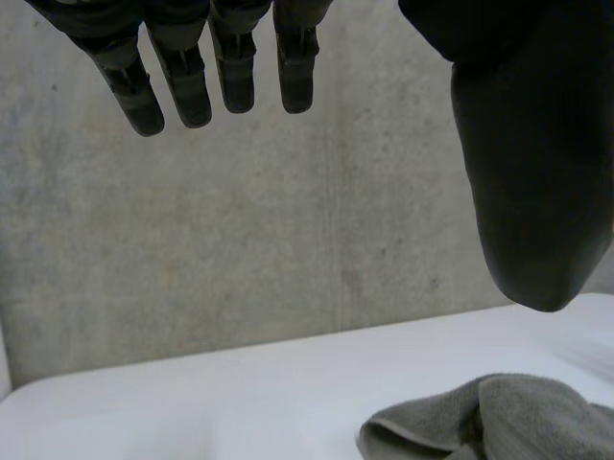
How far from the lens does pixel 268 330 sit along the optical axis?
28.07 inches

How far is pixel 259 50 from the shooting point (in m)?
0.647

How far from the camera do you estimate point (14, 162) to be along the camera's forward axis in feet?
1.911

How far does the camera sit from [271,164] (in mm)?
677

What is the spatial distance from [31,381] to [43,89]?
0.476 meters

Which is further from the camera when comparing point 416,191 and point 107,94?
point 416,191

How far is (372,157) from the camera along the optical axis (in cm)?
72.0

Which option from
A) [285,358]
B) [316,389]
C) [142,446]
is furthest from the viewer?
[285,358]

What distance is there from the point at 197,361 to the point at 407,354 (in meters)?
0.362

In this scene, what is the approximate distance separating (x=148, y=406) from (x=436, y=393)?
397 mm

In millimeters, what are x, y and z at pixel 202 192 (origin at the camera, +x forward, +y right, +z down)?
(655, -182, -72)

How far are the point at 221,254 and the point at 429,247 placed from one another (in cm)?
41.6

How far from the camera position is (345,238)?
0.728 meters

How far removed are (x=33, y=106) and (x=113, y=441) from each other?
504 millimetres

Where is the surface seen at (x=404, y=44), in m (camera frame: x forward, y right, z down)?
(0.705, 0.182, -0.356)

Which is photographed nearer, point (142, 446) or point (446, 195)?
point (142, 446)

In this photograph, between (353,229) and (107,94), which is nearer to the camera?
(107,94)

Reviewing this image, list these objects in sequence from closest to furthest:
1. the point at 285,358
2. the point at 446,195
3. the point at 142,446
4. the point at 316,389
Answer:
the point at 142,446 < the point at 316,389 < the point at 285,358 < the point at 446,195

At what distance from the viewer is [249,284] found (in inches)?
27.32

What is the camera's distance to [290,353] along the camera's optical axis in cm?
66.5

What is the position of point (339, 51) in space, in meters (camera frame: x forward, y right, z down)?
(0.679, 0.057, -0.330)

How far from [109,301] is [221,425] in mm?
316

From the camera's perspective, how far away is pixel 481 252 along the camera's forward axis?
80.4 cm
